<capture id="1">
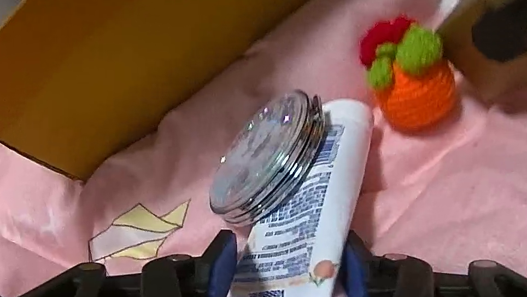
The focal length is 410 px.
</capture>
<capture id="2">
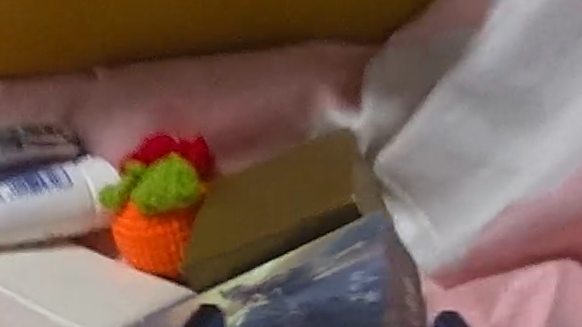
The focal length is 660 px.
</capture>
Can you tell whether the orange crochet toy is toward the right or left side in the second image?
left

